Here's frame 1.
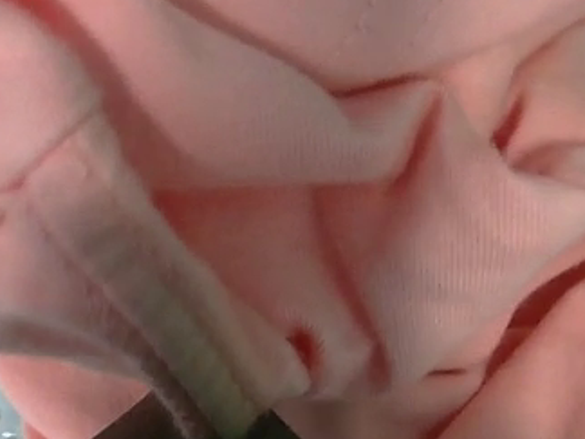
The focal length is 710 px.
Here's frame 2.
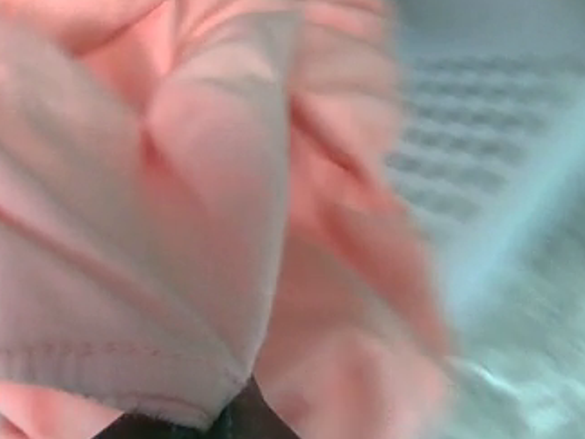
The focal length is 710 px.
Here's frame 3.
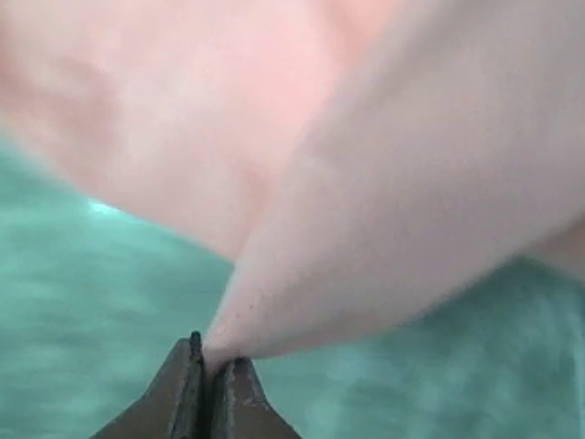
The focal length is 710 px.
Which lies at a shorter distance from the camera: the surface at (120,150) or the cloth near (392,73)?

In the depth comparison of the surface at (120,150) and the cloth near (392,73), the closer one is the cloth near (392,73).

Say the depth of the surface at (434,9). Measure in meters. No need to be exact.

The z-distance from the camera to the surface at (434,9) is 0.17 m.

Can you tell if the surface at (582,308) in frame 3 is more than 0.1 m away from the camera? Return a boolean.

true

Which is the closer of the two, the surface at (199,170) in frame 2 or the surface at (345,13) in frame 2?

In the depth comparison of the surface at (199,170) in frame 2 and the surface at (345,13) in frame 2, the closer one is the surface at (199,170) in frame 2.

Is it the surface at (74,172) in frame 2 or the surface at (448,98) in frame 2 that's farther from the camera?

Looking at the surface at (74,172) in frame 2 and the surface at (448,98) in frame 2, the one further back is the surface at (448,98) in frame 2.

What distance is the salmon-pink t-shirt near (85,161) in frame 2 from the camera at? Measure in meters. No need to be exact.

In camera coordinates, the salmon-pink t-shirt near (85,161) in frame 2 has a depth of 0.17 m.

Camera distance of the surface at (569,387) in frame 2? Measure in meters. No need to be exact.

Looking through the camera, the surface at (569,387) in frame 2 is about 0.32 m away.

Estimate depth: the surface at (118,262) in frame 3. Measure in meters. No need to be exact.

The z-distance from the camera to the surface at (118,262) in frame 3 is 0.22 m.

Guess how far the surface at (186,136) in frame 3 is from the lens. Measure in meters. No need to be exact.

The depth of the surface at (186,136) in frame 3 is 0.20 m.

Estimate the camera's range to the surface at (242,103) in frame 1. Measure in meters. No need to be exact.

From the lens, the surface at (242,103) in frame 1 is about 0.10 m away.

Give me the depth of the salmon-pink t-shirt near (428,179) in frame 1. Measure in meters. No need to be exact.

The salmon-pink t-shirt near (428,179) in frame 1 lies at roughly 0.11 m from the camera.

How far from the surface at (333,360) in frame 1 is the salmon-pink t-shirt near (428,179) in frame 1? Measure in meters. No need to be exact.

The distance of the salmon-pink t-shirt near (428,179) in frame 1 from the surface at (333,360) in frame 1 is about 0.03 m.

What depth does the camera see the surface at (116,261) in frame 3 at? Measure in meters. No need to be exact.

The surface at (116,261) in frame 3 sits 0.22 m from the camera.

